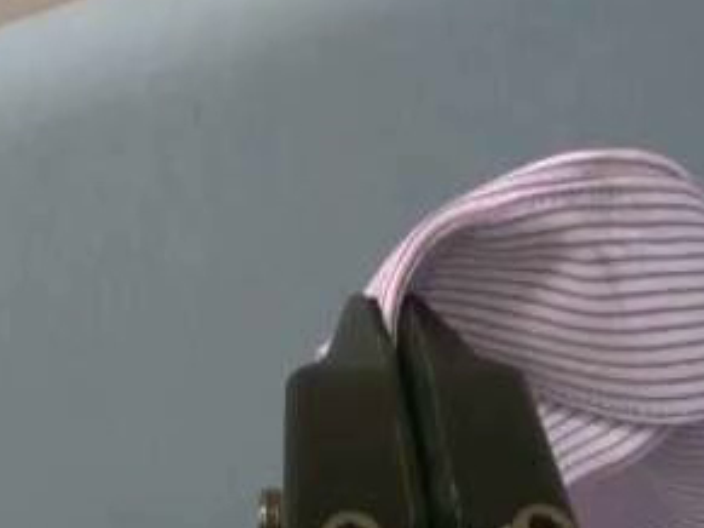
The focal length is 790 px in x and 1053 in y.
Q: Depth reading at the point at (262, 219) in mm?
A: 509 mm.
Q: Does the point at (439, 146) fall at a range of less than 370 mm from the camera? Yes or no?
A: No.
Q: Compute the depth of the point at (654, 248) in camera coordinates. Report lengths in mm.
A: 155 mm.
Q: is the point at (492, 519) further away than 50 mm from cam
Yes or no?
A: Yes.
